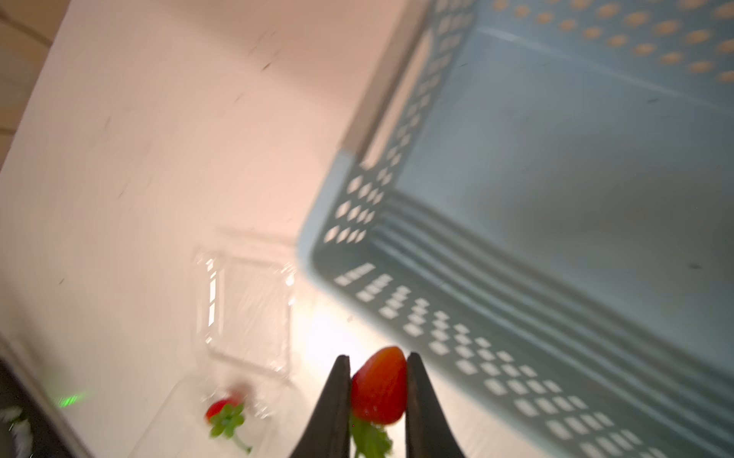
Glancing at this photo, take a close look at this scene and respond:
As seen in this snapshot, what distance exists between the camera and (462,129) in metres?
0.20

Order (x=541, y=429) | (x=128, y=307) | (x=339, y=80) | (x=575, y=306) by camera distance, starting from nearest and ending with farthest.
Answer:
1. (x=541, y=429)
2. (x=575, y=306)
3. (x=339, y=80)
4. (x=128, y=307)

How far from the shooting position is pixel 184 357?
0.816ft

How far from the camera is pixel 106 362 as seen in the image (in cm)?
27.2

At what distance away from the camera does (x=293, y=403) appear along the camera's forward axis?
0.723 feet

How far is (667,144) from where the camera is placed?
16.9 cm

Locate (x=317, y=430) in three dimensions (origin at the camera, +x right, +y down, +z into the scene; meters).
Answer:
(-0.013, 0.047, 0.063)

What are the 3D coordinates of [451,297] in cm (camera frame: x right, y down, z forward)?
(6.3, 5.1, 19.5)

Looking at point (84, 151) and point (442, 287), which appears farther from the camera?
point (84, 151)

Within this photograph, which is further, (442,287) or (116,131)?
(116,131)

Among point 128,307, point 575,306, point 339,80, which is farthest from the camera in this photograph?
point 128,307

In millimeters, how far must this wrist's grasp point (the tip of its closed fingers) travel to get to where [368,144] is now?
100

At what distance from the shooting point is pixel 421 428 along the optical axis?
0.06 m

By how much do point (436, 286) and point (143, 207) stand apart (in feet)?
1.00

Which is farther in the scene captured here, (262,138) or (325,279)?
(262,138)

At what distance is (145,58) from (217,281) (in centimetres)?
24.9

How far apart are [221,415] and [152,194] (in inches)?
8.52

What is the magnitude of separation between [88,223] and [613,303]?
49.7 centimetres

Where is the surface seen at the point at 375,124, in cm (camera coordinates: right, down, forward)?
(0.4, -5.0, 13.4)

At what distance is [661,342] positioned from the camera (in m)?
0.16

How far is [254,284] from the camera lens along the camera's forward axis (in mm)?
236

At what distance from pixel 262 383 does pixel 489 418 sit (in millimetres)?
186

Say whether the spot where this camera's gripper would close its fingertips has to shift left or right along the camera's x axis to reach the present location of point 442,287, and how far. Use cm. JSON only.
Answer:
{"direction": "right", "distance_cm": 5.6}

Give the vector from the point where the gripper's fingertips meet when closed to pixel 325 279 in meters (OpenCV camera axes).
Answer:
(-0.023, -0.024, 0.042)

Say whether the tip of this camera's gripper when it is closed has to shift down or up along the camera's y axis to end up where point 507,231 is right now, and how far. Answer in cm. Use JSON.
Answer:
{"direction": "up", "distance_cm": 4.8}

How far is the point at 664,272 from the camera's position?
16.6 cm

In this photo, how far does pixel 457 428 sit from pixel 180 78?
398 mm
